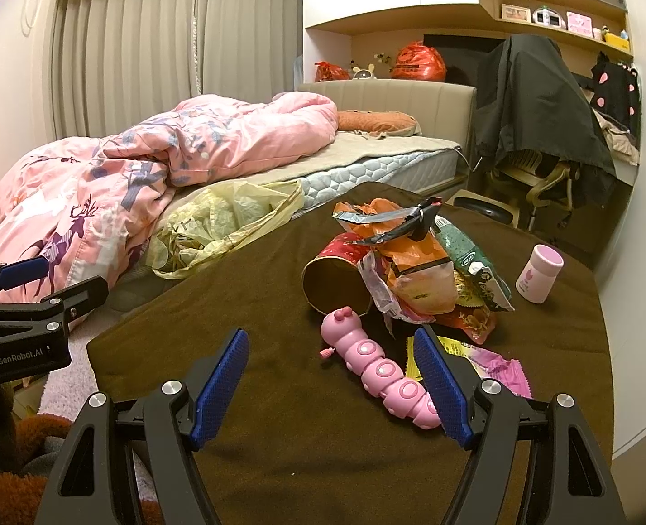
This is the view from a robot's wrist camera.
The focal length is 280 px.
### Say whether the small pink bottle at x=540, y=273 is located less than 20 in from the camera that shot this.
yep

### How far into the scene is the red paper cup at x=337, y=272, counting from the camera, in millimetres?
263 mm

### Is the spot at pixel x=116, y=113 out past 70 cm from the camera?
yep

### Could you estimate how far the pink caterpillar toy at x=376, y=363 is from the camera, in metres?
0.210 m

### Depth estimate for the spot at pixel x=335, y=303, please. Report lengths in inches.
10.9 in

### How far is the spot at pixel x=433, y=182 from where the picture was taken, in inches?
44.3 in

